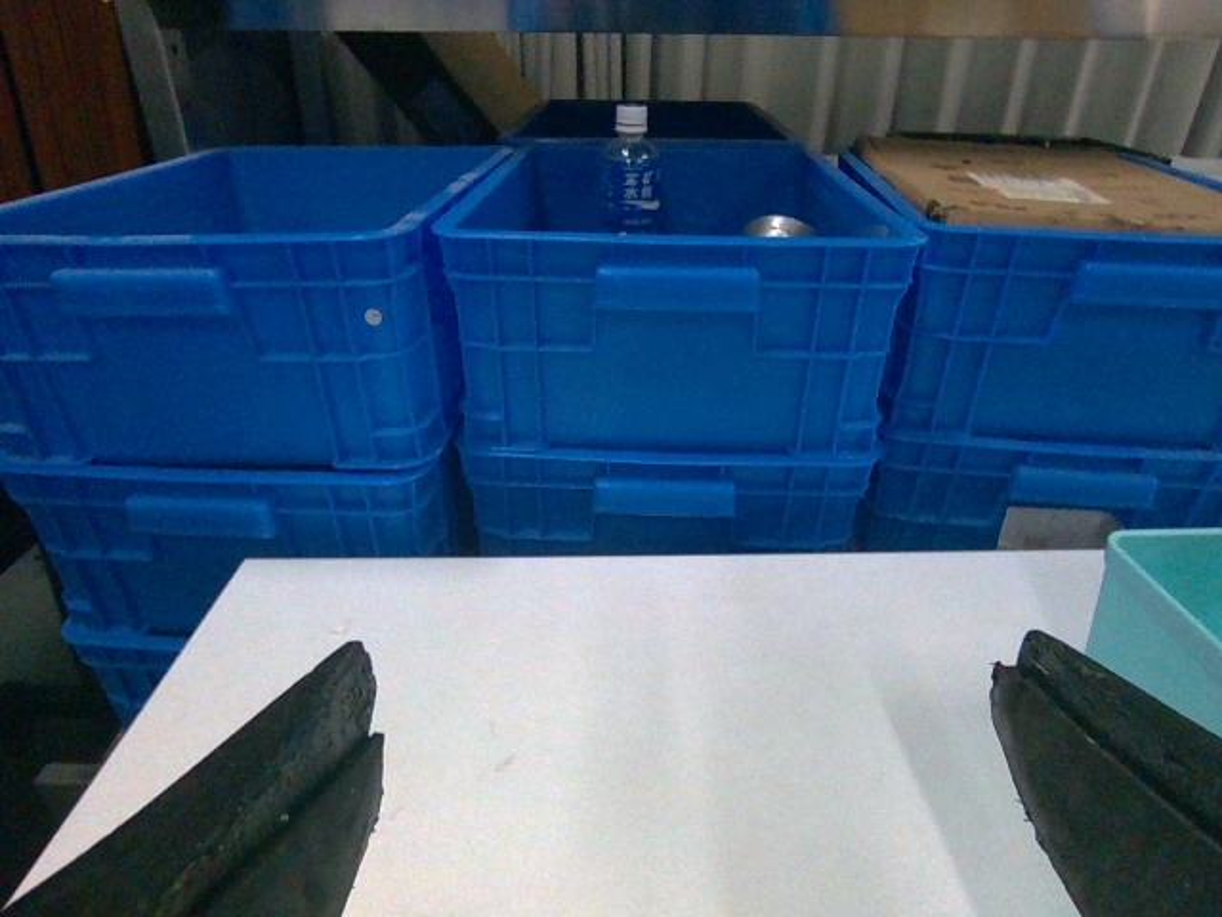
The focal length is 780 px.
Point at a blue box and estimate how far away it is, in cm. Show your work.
Location: (697, 335)
Edges: (456, 292), (899, 300)
Span in the image = √((899 − 456)² + (300 − 292)²) = 443 px
Actual span ≈ 28.9 cm
Distance = focal length × actual span / span in the image = 780 × 28.9 / 443 = 50.9 cm
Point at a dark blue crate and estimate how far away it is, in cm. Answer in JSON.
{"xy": [1051, 335], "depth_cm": 54.3}
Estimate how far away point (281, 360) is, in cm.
48.8
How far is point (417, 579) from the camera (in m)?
0.521
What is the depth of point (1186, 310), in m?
0.527
